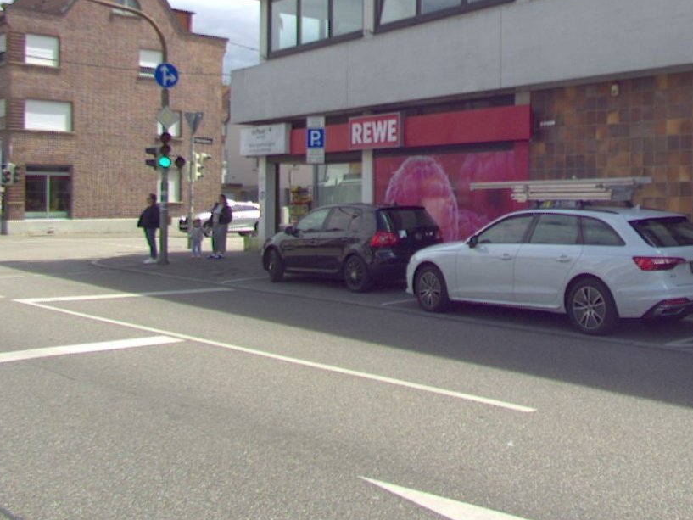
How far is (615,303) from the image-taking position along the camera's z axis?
30.2 ft

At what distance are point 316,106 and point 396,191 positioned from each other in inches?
127

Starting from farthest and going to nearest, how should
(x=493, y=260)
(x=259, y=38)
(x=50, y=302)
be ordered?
(x=259, y=38) > (x=50, y=302) > (x=493, y=260)

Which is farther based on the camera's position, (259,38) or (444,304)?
(259,38)

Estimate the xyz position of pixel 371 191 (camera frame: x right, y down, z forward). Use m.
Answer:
(0.65, -1.59, 20.28)

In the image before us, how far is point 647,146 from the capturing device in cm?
1354

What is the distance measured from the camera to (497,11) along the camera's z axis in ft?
51.1

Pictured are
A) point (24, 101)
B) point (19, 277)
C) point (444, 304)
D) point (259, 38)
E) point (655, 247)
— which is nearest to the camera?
point (655, 247)

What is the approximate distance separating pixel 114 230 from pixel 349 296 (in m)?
32.0

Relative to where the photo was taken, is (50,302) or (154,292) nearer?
(50,302)

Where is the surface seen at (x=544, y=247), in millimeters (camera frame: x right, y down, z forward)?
(2399, -141, 10069)

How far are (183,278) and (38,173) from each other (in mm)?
26242

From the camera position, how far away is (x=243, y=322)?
11.0 meters

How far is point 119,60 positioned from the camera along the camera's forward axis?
1704 inches

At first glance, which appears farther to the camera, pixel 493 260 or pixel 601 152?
pixel 601 152

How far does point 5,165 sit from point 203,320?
31.7 meters

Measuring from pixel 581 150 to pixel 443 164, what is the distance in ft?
13.3

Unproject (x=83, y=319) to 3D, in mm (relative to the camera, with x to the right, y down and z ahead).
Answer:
(-3271, 704, 11486)

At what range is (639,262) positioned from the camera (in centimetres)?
898

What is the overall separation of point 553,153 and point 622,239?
622cm

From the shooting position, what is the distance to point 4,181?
39.4 m

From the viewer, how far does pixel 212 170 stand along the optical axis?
4665 centimetres

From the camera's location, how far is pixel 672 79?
13.0 m
